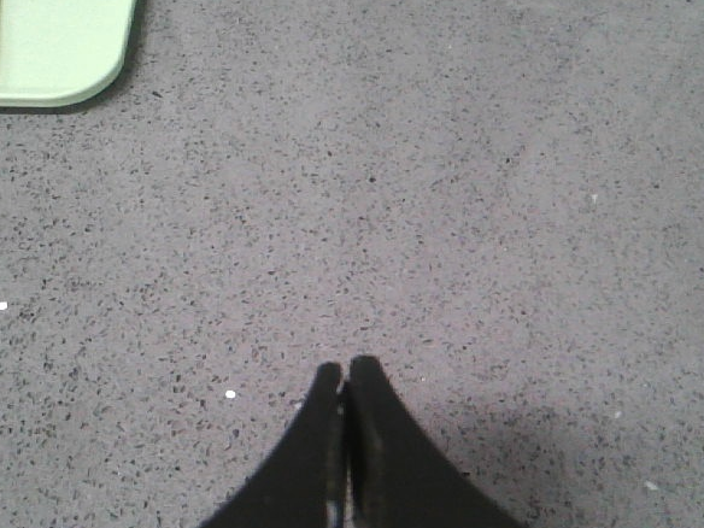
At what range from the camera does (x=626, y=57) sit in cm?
35.4

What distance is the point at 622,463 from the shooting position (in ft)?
0.788

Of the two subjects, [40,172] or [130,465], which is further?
[40,172]

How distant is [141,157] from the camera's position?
0.292m

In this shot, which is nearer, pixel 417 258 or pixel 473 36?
pixel 417 258

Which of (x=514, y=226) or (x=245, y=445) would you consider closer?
(x=245, y=445)

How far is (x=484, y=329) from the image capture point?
0.263 metres

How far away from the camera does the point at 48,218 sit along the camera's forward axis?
0.272 m

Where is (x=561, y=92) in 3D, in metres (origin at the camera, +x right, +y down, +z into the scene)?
(0.118, -0.097, 0.336)

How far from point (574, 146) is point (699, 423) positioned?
0.481 ft

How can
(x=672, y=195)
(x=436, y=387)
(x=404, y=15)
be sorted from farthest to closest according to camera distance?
(x=404, y=15)
(x=672, y=195)
(x=436, y=387)

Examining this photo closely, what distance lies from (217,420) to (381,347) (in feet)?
0.238

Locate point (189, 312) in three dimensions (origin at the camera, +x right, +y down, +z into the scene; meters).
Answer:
(-0.070, 0.021, 0.255)

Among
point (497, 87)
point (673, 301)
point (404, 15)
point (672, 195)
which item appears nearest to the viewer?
point (673, 301)

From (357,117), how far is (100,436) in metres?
0.195

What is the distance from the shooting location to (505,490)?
23.2cm

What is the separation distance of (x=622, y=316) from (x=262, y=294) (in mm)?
161

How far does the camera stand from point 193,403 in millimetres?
238

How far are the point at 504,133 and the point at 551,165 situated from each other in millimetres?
30

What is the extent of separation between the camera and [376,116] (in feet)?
1.040

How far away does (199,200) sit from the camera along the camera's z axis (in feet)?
0.928

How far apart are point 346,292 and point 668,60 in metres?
0.250

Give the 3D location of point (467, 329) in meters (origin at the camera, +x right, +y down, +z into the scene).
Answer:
(0.050, 0.029, 0.262)
